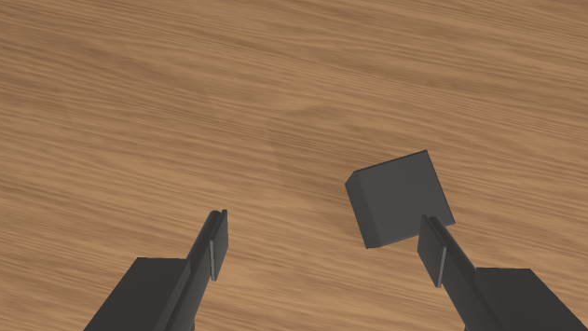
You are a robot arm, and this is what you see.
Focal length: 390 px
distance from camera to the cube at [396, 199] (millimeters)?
204 mm
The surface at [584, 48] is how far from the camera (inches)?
10.6 in
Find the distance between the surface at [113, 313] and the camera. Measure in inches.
3.6 in
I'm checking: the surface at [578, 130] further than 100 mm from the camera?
yes
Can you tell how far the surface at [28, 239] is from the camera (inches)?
9.4 in
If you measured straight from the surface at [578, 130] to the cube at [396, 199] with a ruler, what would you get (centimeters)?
14.8 cm
